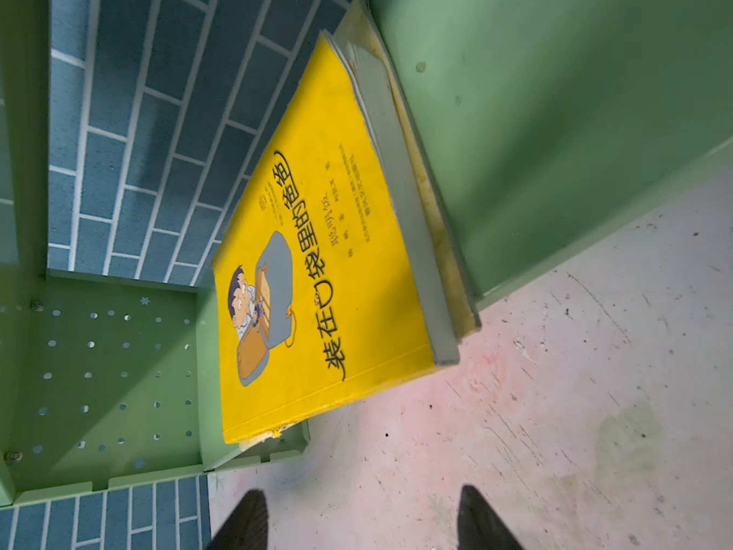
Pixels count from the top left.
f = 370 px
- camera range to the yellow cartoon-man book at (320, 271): 18.4 cm
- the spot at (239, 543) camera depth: 7.2 cm
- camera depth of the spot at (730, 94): 8.9 cm
